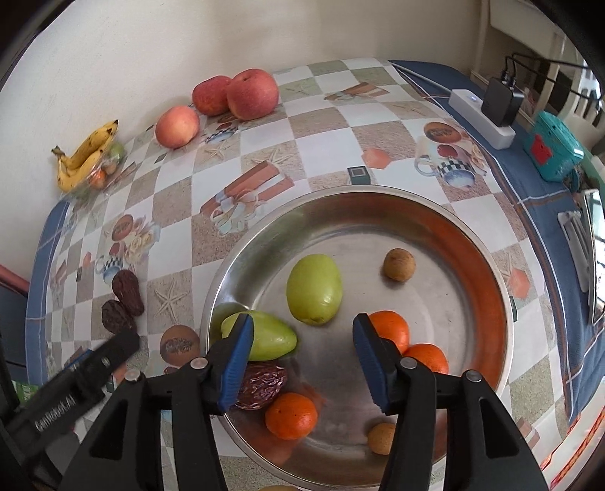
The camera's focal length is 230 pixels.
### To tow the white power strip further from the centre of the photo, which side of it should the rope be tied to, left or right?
Right.

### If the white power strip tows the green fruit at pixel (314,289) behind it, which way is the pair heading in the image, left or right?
Right.

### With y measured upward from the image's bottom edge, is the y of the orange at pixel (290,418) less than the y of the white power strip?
Yes.

